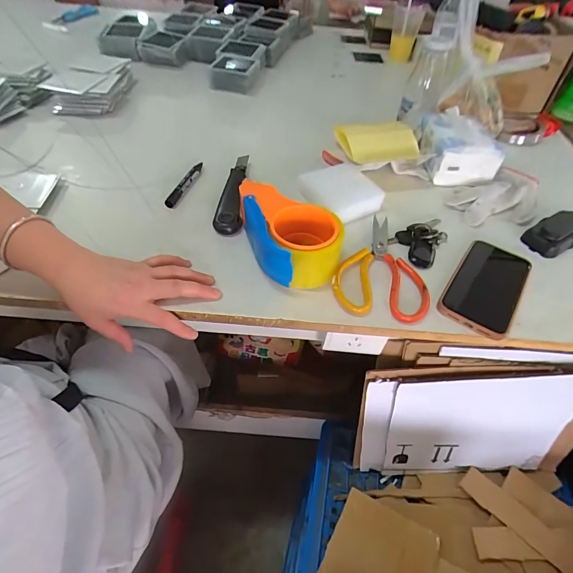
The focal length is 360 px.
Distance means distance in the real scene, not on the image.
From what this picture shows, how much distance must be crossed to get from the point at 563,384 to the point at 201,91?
86.9 centimetres

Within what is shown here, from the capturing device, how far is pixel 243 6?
3.300ft

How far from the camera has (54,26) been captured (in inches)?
37.97

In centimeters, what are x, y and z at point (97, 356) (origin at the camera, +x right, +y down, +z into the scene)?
(-26.9, 10.0, 51.2)

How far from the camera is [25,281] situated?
16.15 inches

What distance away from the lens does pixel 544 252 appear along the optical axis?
491 mm

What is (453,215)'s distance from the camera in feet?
1.785

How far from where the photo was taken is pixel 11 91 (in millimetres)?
680

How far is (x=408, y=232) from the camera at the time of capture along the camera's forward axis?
502 mm

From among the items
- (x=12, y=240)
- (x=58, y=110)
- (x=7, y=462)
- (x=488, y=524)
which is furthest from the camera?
(x=58, y=110)

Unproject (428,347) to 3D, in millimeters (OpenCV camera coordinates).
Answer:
(202, 87, 511)

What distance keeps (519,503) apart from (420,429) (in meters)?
0.218

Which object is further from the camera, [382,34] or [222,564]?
[382,34]

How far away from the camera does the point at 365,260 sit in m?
0.457

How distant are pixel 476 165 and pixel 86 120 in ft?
2.290

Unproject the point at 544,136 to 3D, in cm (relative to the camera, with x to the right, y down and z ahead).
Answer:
(50.7, -29.4, 70.9)

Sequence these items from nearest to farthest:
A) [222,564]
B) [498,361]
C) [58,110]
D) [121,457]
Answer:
[121,457] < [498,361] < [58,110] < [222,564]

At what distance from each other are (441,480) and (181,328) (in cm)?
53.1

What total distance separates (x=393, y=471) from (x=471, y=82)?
2.319 feet

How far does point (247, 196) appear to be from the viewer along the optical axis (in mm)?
442

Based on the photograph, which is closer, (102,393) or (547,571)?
(102,393)

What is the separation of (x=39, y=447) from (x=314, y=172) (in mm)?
461

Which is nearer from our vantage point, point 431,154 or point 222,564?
point 431,154
